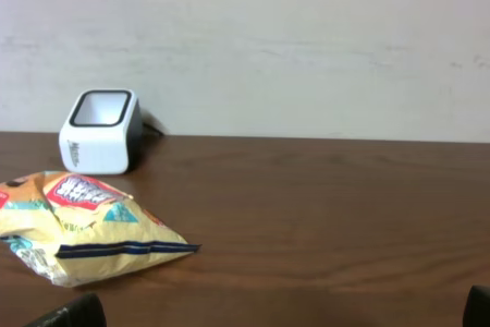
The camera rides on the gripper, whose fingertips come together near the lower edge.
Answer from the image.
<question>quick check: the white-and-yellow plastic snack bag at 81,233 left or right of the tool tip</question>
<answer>left</answer>
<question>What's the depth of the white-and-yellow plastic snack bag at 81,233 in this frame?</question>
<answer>293 millimetres</answer>
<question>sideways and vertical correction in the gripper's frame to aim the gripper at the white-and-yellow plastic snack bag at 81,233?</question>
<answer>left: 165 millimetres, then down: 80 millimetres</answer>
